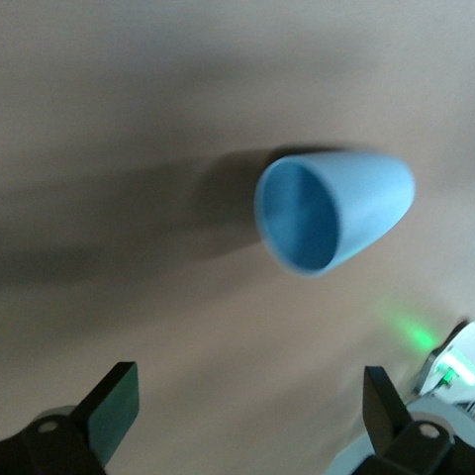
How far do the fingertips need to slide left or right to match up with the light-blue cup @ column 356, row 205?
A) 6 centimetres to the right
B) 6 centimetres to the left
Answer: A)
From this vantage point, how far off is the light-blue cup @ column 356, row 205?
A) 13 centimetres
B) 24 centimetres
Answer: B)
